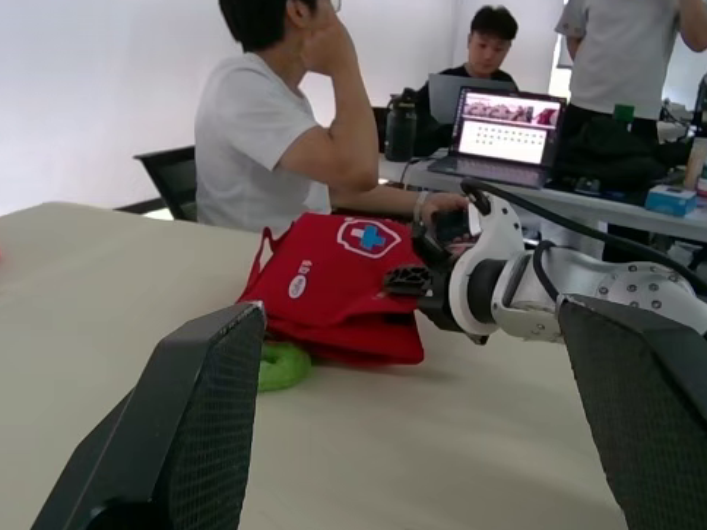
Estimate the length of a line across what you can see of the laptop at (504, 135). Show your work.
Physical span ≈ 25.8 cm
Opposite edges: (454, 127), (553, 144)
Span in pixels = √((553 - 454)² + (144 - 127)²) = 100 px
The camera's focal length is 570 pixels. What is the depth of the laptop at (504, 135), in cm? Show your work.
Depth = focal length × physical span / span in pixels = 570 × 25.8 / 100 = 147.1 cm
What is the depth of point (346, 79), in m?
0.929
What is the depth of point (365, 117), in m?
0.918
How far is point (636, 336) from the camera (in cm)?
7.8
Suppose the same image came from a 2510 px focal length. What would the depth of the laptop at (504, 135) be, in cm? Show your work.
Depth = focal length × physical span / span in pixels = 2510 × 25.8 / 100 = 647.6 cm
